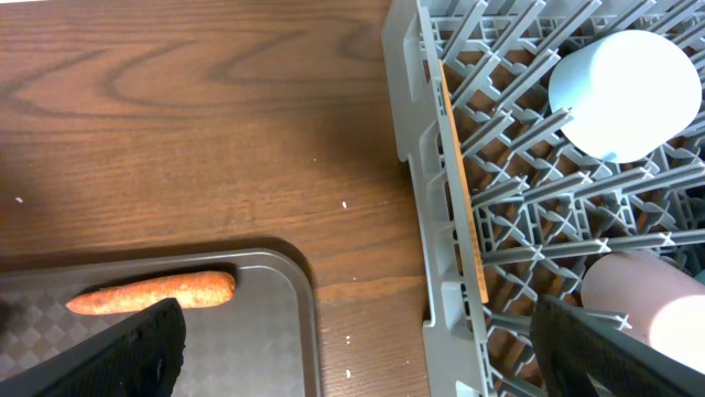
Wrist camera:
Operator: I'm trying to aim at the white cup at x=625, y=82 — tell me the sideways and up/down shift. No need to be exact.
Robot: Correction is 22 cm to the right and 4 cm up.
Operator: What distance lies between the grey rack at x=568, y=207 and the tips of the gripper? No need to be exact.
Robot: I'd put it at 33 cm.
Operator: Forward distance along the tool axis, fingertips to the white cup at x=625, y=82? No need to be exact.
Robot: About 23 cm.
